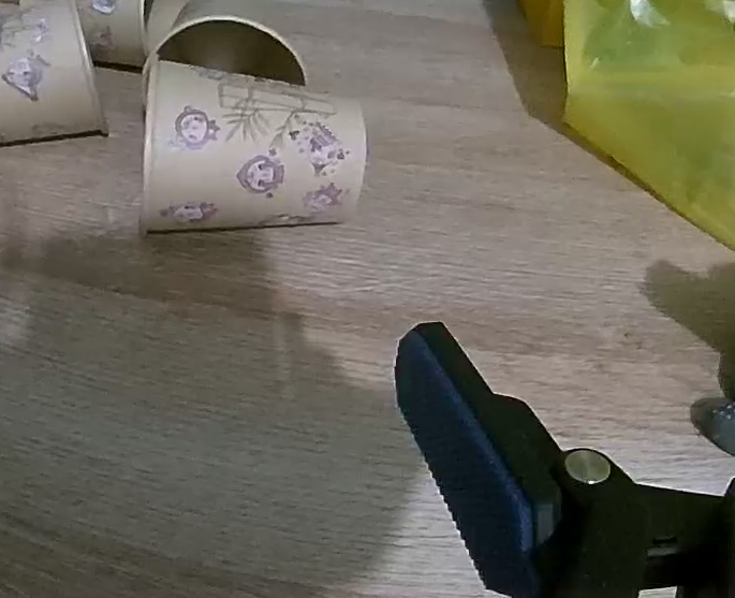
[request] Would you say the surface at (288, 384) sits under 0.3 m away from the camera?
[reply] yes
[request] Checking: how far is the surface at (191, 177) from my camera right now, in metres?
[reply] Depth: 0.224 m.
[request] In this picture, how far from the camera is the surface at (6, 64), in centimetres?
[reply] Maybe 24.4 cm.
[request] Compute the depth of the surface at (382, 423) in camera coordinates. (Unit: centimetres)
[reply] Depth: 22.4 cm.
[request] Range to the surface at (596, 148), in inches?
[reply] The depth is 13.7 in.
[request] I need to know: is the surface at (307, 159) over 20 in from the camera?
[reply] no
